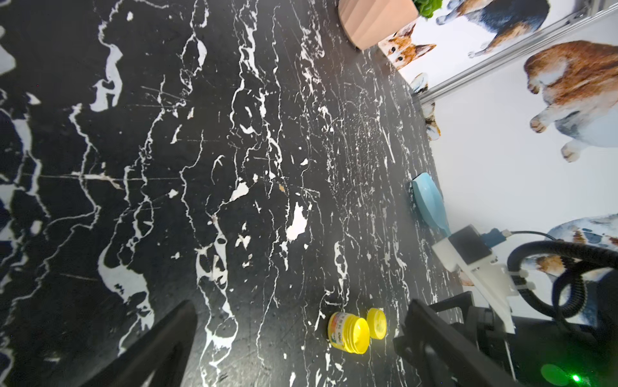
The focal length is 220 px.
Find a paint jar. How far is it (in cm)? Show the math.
Pixel: (348, 328)
Edge pixels: (327, 328), (369, 337)
Apparent span = √((369 - 327)² + (337 - 328)²) = 43 px
Actual span ≈ 4.3 cm
Distance = focal length × actual span / apparent span = 220 × 4.3 / 43 = 22.0 cm
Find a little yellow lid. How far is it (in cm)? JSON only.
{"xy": [376, 317], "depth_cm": 27.9}
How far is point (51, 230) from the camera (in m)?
0.12
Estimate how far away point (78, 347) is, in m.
0.11
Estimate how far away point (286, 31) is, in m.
0.31
